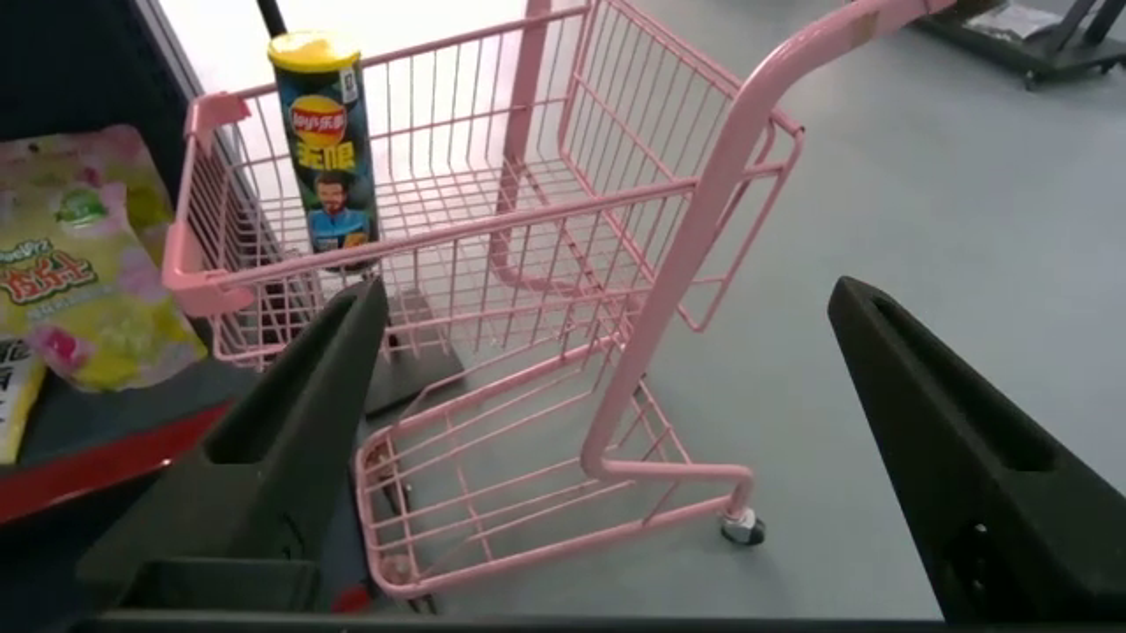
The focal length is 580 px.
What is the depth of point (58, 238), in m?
0.500
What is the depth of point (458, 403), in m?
1.099
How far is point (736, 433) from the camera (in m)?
1.146
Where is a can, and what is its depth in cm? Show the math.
Pixel: (314, 58)
Endpoints: (290, 146), (367, 129)
Size in the image = √((367 - 290)² + (146 - 129)²) = 79 px
Real size ≈ 6.4 cm
Distance = focal length × real size / size in the image = 580 × 6.4 / 79 = 47.0 cm
